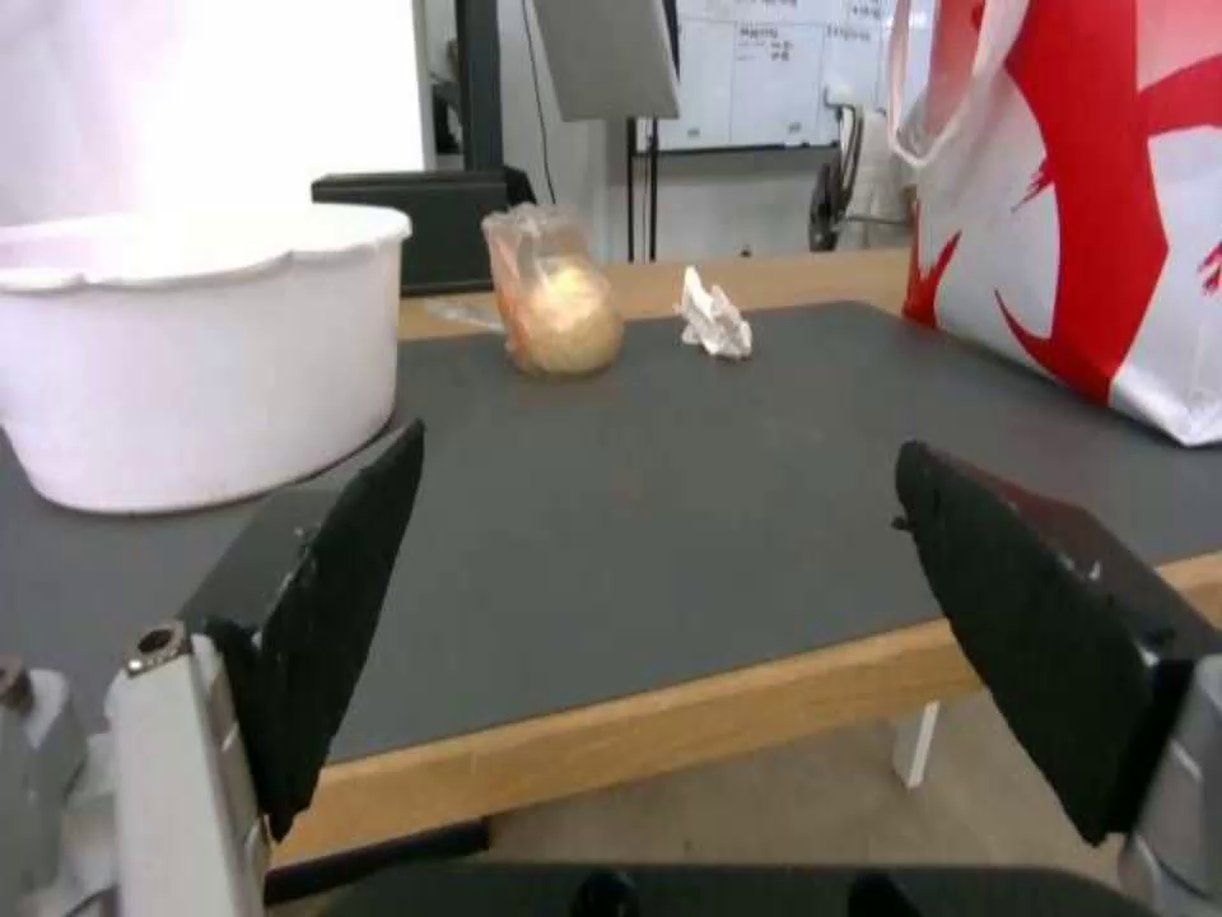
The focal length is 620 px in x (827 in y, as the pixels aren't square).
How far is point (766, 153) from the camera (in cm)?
339.9
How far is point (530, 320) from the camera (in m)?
0.432
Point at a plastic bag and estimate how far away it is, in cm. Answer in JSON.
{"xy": [550, 306], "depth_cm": 43.6}
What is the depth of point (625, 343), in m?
0.527
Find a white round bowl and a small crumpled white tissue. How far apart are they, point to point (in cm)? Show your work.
White round bowl: at (191, 362), depth ≈ 27.0 cm
Small crumpled white tissue: at (716, 320), depth ≈ 47.1 cm
Gap in the image plane ≈ 26.9 cm
Depth gap = 47.1 - 27.0 = 20.1 cm
Straight-line distance = √(gap in the image plane² + depth gap²) = √(26.9² + 20.1²) = 33.6 cm
